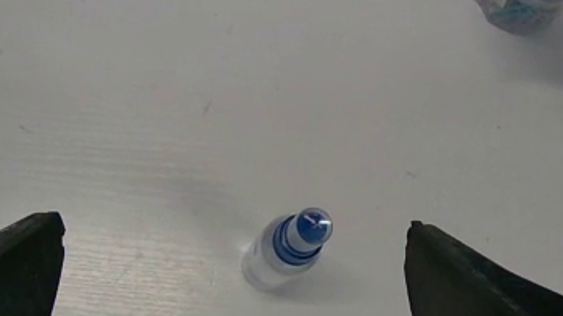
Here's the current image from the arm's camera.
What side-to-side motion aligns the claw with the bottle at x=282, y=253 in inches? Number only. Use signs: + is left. -0.7
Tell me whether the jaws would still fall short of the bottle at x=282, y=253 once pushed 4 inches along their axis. No.
